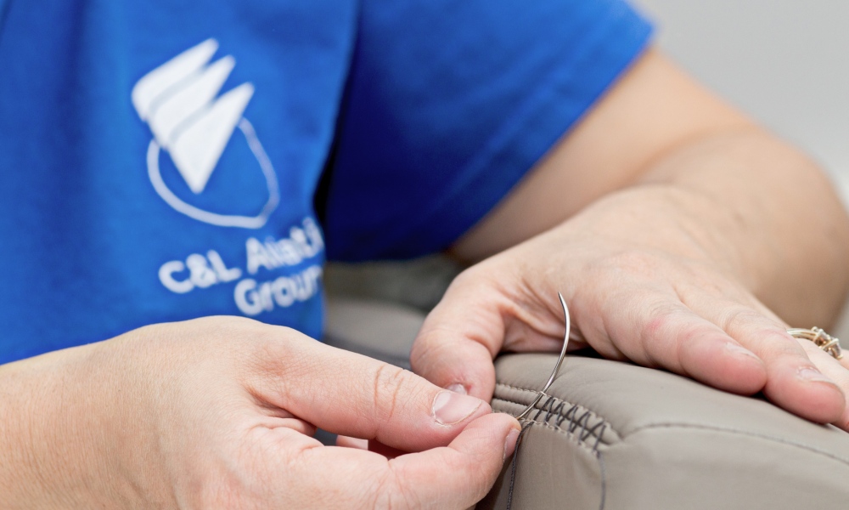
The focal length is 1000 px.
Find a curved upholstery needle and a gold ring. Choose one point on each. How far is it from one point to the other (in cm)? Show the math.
Curved upholstery needle: at (555, 365), depth: about 29.5 cm
Gold ring: at (819, 340), depth: about 30.7 cm
Gap in the image plane: about 8.3 cm
Depth gap = 30.7 - 29.5 = 1.2 cm
Straight-line distance = sqrt(gap in the image plane^2 + depth gap^2) = sqrt(8.3^2 + 1.2^2) = 8.4 cm
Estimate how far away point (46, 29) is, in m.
0.374
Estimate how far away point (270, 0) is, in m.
0.431
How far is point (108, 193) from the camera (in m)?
0.372
